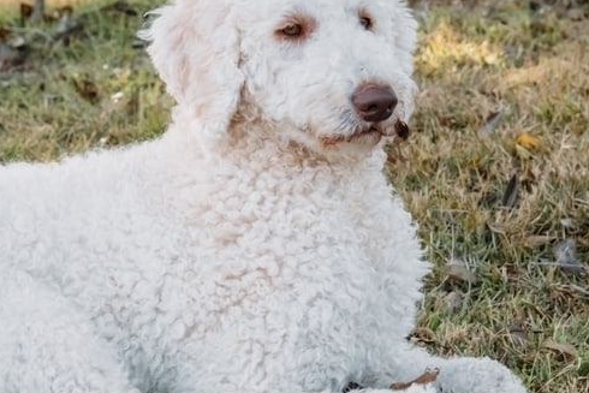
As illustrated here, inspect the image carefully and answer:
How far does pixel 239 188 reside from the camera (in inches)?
137

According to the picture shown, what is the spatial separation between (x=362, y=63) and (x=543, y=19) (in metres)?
4.27

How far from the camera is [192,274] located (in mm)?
3452

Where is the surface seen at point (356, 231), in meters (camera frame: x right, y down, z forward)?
(0.17, 0.09, 3.47)

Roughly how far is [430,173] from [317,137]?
2128 millimetres

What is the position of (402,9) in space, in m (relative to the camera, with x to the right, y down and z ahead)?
(0.30, -0.52, 3.61)

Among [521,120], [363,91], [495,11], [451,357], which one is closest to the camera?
[363,91]

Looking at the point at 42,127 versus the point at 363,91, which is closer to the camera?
the point at 363,91

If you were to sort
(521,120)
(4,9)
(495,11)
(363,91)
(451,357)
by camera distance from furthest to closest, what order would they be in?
(4,9) → (495,11) → (521,120) → (451,357) → (363,91)

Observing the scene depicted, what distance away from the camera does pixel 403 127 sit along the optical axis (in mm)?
3898

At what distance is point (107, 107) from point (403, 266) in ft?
9.86

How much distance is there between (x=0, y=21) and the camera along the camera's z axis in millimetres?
8539

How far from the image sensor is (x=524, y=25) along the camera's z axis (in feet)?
23.3

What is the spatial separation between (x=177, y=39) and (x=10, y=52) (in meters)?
4.30

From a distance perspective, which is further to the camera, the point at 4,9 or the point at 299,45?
the point at 4,9

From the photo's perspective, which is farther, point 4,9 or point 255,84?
point 4,9

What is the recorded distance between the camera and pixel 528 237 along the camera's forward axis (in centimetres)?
484

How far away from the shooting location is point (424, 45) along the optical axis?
22.7 ft

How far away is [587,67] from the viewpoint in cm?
629

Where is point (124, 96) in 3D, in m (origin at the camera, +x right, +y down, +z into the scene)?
(-0.84, -0.49, 6.37)

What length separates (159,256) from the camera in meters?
3.48

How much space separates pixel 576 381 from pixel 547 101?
2.26 m

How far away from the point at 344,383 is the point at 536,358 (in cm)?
82
